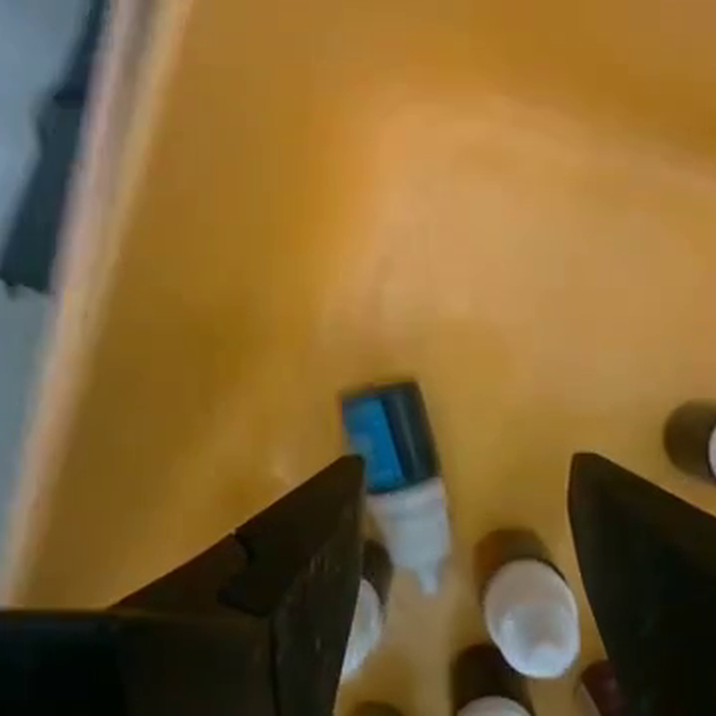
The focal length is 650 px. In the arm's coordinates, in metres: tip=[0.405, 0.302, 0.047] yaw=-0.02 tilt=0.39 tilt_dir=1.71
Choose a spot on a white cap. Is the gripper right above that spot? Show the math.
White cap: at (528, 605)
Where the gripper would land: (467, 452)
Error right in the picture ~ 0.010 m
Error up in the picture ~ -0.024 m
Picture right, in the arm's axes = (cos(yaw), sin(yaw)) = (cos(-0.02), sin(-0.02)) = (1.000, -0.020)
Picture up, in the arm's axes = (-sin(yaw), cos(yaw)) = (0.020, 1.000)
Move = error right * picture right + error up * picture up = 0.010 * (1.000, -0.020) + (-0.024) * (0.020, 1.000) = (0.010, -0.024) m
Target = tip + move = (0.405, 0.302) + (0.010, -0.024) = (0.415, 0.278) m
Length of the move = sqrt(0.010**2 + (-0.024)**2) = 0.026 m
Lined up (within 0.02 m)? 0.026 >= 0.02, so no
